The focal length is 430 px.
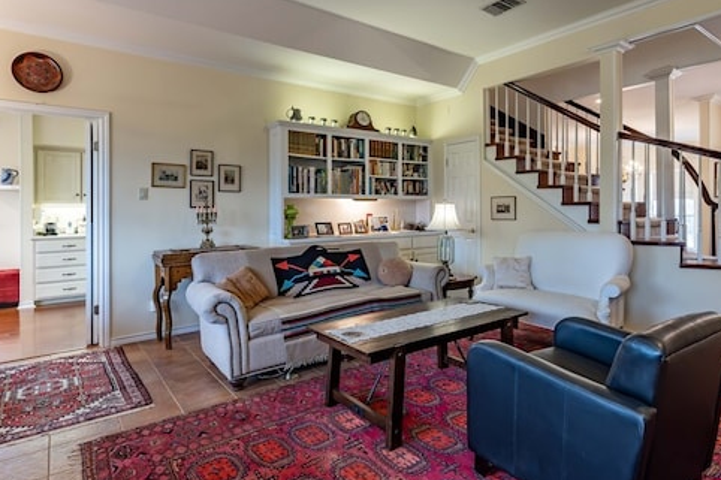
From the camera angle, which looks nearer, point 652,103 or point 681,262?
point 681,262

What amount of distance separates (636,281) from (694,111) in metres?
4.24

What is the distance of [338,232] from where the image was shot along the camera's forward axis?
5432mm

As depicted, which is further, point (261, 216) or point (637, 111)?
point (637, 111)

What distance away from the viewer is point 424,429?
7.78 feet

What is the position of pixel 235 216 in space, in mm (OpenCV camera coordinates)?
(-1286, -270, 4686)

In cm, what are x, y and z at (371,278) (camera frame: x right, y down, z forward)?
(13, 36, 415)

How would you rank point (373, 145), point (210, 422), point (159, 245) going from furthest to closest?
1. point (373, 145)
2. point (159, 245)
3. point (210, 422)

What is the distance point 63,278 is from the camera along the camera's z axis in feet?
19.2

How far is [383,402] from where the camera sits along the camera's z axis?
272 cm

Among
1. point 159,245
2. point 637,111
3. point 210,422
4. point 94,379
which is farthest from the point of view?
point 637,111

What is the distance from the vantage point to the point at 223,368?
3.13 m

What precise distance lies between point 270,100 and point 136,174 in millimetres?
1550

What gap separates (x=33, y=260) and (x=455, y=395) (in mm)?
5445

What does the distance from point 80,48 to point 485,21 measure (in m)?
3.58

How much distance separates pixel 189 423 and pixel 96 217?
2316mm

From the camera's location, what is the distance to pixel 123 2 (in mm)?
3162

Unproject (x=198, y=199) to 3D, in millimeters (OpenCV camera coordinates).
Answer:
(-1585, -420, 4456)

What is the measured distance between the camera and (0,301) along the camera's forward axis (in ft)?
18.6

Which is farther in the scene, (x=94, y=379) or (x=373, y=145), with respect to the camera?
(x=373, y=145)

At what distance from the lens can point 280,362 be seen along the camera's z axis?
3.16 meters

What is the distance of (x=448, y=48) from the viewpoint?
4.53 meters

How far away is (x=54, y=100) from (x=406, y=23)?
10.1 feet
